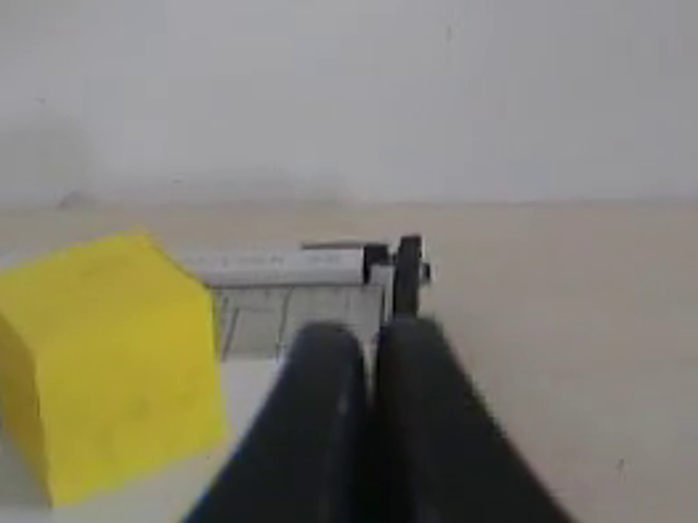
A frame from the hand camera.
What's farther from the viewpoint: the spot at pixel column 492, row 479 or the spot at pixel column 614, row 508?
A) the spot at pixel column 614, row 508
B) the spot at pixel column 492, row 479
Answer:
A)
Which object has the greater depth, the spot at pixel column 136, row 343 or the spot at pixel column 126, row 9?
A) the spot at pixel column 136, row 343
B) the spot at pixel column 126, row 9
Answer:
B)
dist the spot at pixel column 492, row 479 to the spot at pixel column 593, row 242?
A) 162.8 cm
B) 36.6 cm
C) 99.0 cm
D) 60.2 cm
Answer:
D)
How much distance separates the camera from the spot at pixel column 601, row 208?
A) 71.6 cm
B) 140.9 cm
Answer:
A)
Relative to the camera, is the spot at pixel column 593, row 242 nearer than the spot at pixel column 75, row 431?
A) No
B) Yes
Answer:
A)
